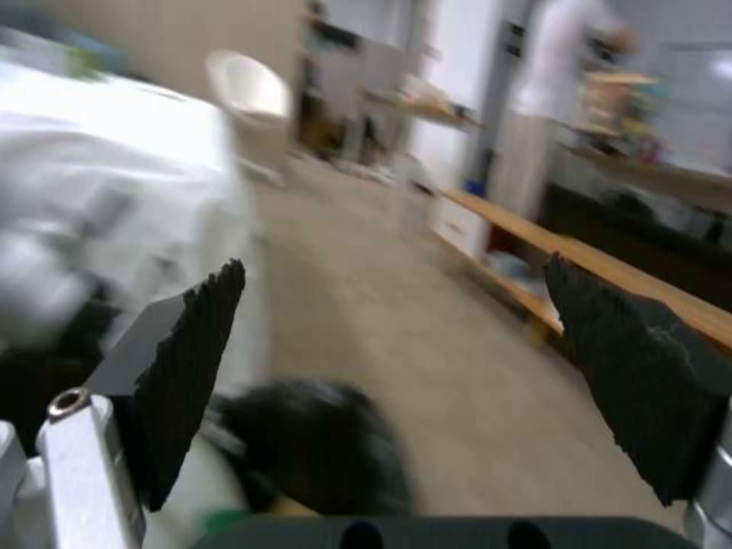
Distance of the point at (447,69) from camera < 20 ft?
(A) Yes
(B) No
=> A
Work out whether the point at (366,238) or the point at (338,166) is the more distant one.
(A) the point at (366,238)
(B) the point at (338,166)
=> B
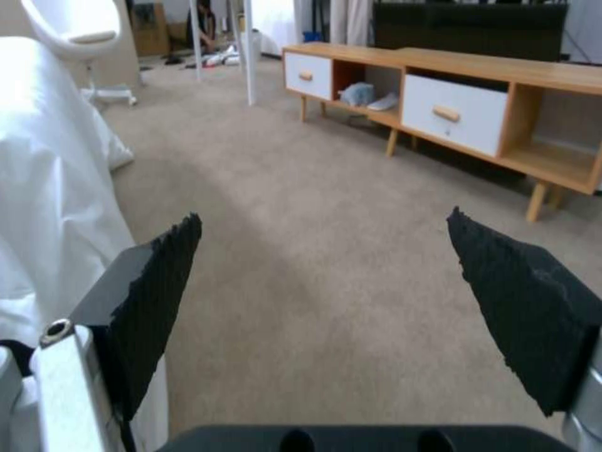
Distance of the point at (286,113) from camera < 12 ft?
(A) Yes
(B) No
=> A
Work out whether the point at (179,374) or the point at (277,122) is the more distant one.
(A) the point at (179,374)
(B) the point at (277,122)
=> B
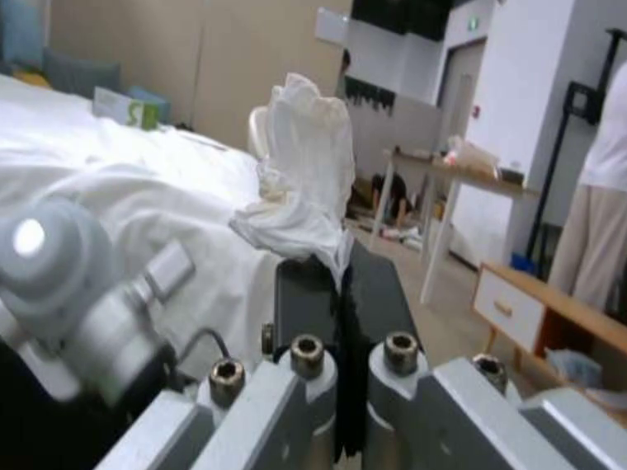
Distance of the point at (368,19) from camera < 30 ft?
(A) No
(B) Yes
=> B
Work out whether the point at (436,119) or the point at (207,316) is the more distant one.
(A) the point at (436,119)
(B) the point at (207,316)
=> A
